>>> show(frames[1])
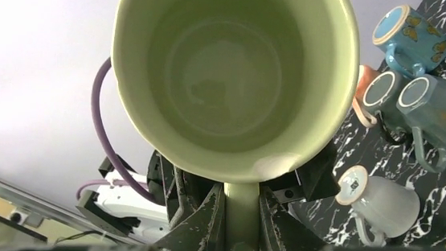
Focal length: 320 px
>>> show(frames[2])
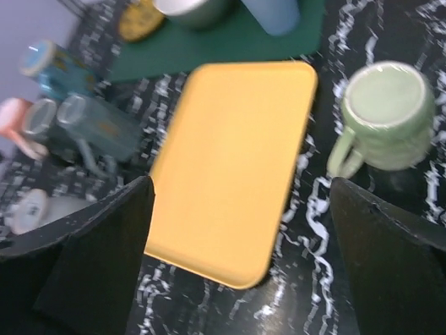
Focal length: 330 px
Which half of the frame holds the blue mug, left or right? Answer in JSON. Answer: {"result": "left"}
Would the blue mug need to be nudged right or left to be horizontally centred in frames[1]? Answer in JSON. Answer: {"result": "left"}
